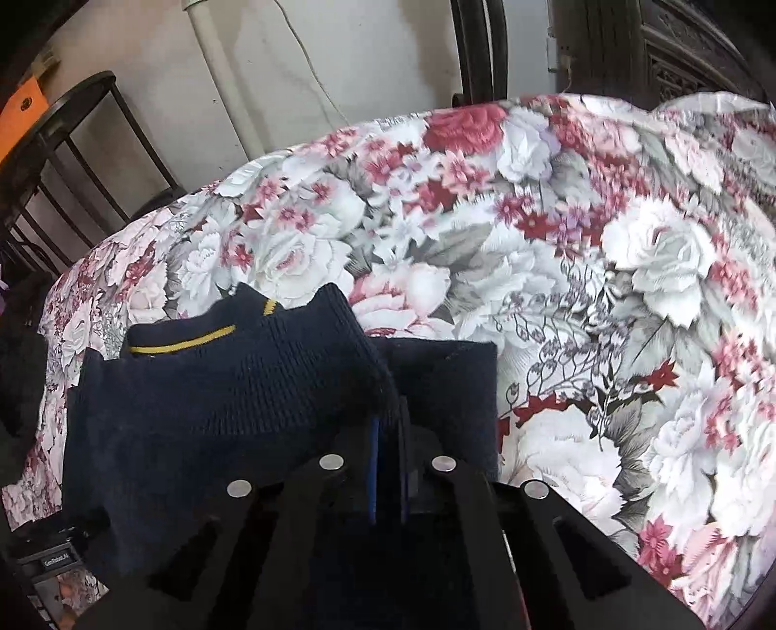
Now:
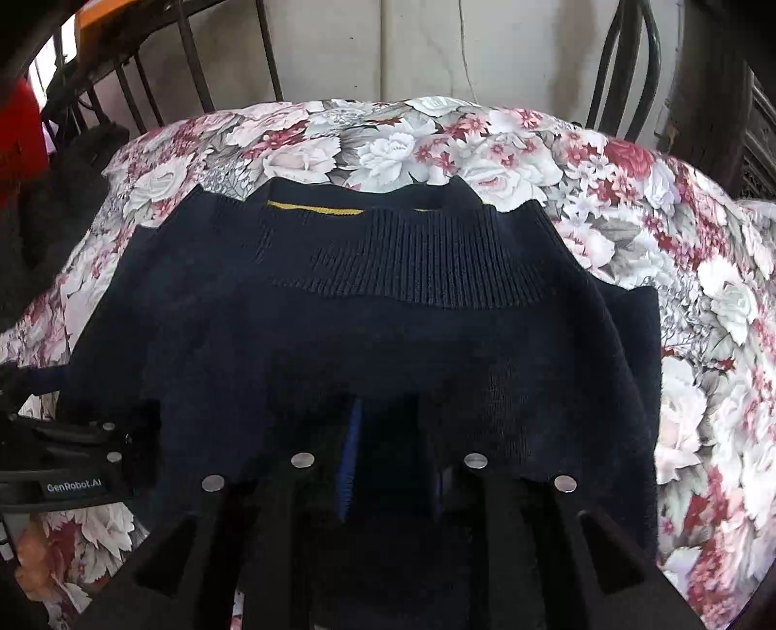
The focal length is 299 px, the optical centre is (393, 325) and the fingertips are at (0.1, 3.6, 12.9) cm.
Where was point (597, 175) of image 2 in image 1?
[414, 182]
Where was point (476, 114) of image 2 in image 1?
[268, 176]
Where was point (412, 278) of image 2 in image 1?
[218, 415]
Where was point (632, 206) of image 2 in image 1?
[476, 198]
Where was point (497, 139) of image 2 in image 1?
[282, 203]
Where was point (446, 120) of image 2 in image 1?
[249, 195]
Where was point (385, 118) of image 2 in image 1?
[198, 220]
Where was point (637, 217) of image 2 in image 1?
[485, 211]
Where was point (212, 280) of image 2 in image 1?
[115, 432]
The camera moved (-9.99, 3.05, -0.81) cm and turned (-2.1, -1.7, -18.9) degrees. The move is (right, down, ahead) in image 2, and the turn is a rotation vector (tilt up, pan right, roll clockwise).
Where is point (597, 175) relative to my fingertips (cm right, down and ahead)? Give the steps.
Same point in image 1: (414, 182)
Lens distortion: too large to triangulate
Depth by eye ≈ 15.3 cm
Right of the camera ≈ 14.4 cm
Down from the camera ≈ -10.5 cm
From the fingertips = (right, down, depth) - fingertips = (14.4, -10.5, 15.3) - (0.1, 3.6, 12.9) = (14.3, -14.1, 2.4) cm
If I closed now, would that point be between the fingertips? no
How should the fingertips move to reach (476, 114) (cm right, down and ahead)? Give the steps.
Same point in image 1: (268, 176)
Lens distortion: too large to triangulate
Depth by eye ≈ 17.5 cm
Right of the camera ≈ 6.2 cm
Down from the camera ≈ -15.7 cm
From the fingertips = (right, down, depth) - fingertips = (6.2, -15.7, 17.5) - (0.1, 3.6, 12.9) = (6.1, -19.3, 4.6) cm
If I closed now, would that point be between the fingertips? no
